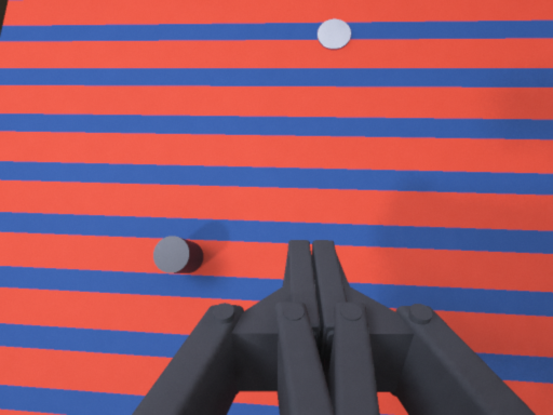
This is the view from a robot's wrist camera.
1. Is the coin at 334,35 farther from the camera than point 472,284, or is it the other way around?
the coin at 334,35
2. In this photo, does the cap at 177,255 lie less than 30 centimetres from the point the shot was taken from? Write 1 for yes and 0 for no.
1
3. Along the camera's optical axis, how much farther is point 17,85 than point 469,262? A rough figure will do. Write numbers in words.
four centimetres
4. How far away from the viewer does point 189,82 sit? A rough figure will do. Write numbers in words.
twenty-three centimetres
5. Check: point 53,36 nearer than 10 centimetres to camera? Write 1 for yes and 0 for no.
0
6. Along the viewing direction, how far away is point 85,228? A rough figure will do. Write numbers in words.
twenty-two centimetres
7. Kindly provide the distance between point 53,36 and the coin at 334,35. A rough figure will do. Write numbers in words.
nineteen centimetres
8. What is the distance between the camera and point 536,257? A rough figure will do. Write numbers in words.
nineteen centimetres
